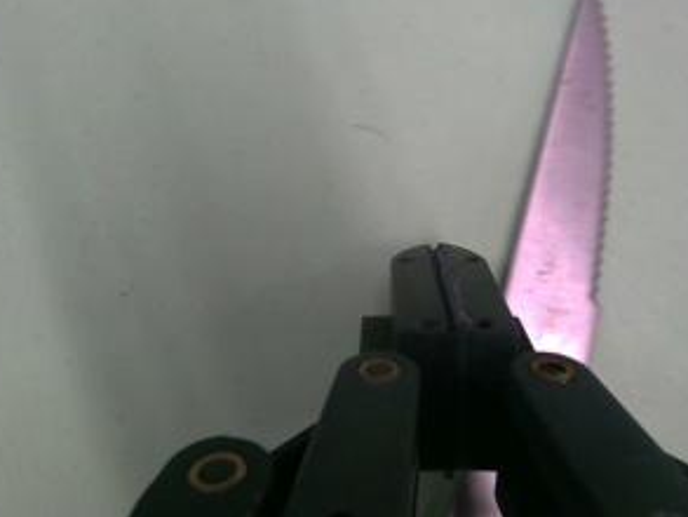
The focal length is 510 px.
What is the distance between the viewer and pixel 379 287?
0.355 feet

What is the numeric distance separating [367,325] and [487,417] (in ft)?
0.079

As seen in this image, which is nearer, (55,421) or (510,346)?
(510,346)

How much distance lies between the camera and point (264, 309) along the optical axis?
4.38 inches

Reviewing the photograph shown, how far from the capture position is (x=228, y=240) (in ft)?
0.371

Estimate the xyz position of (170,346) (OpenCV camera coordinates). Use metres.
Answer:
(-0.037, 0.019, 0.113)

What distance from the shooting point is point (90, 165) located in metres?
0.119

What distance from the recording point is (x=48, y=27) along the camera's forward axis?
0.122 metres

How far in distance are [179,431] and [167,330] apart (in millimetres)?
22

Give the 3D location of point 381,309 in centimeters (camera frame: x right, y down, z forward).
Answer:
(0.8, 1.1, 10.7)

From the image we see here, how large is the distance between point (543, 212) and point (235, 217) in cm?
6.6

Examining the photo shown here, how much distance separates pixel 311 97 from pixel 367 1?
25 millimetres

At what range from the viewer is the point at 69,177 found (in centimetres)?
11.9

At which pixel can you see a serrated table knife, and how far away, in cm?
(571, 212), 10.3 cm

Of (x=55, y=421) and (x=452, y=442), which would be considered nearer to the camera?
(x=452, y=442)

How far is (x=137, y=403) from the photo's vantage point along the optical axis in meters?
0.114

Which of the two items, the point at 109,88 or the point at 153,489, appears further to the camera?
the point at 109,88

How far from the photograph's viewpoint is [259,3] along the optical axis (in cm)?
11.5
